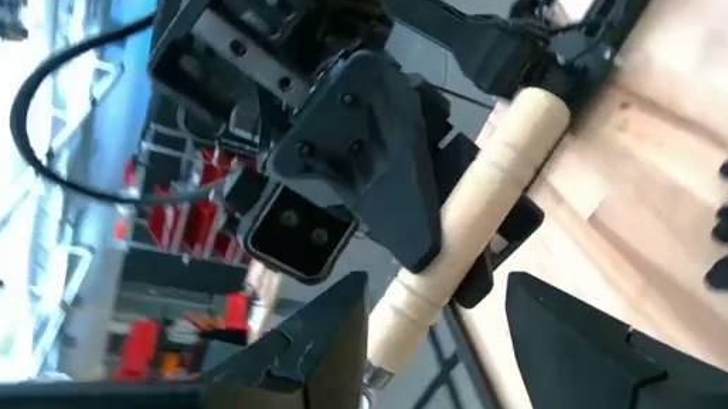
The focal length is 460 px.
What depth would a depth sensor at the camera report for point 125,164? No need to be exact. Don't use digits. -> five hundred two centimetres
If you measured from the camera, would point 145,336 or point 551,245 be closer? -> point 551,245
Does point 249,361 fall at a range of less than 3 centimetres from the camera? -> no
